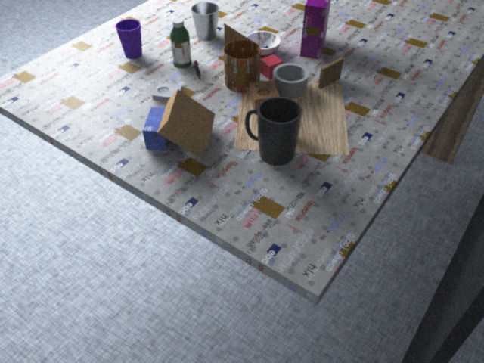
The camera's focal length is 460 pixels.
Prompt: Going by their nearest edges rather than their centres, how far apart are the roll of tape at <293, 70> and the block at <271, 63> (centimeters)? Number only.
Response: 1.6

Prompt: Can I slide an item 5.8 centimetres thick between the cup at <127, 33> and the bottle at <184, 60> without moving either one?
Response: Yes

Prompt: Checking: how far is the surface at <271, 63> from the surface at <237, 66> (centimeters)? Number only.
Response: 12.2

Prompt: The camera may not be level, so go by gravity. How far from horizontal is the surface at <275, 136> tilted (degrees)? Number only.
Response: 88

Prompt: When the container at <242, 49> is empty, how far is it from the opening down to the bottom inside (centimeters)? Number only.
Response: 9.2

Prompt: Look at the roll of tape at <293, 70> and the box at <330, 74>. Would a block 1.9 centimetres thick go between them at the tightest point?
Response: Yes

